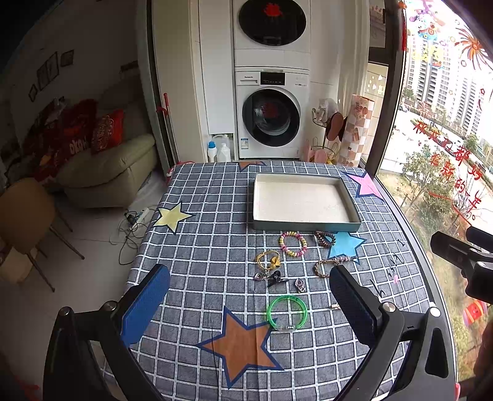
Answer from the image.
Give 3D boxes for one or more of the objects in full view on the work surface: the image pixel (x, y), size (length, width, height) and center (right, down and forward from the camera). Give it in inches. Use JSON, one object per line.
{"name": "black hair clip", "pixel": [275, 278], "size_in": [1.5, 0.9, 0.6], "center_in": [2.5, 6.3, 14.4]}
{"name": "dark brown beaded bracelet", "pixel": [320, 236], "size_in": [2.1, 1.5, 0.6], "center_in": [7.6, 3.7, 17.1]}
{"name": "shallow rectangular tray", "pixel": [282, 201], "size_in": [11.9, 8.9, 1.4], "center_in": [6.8, -0.2, 20.8]}

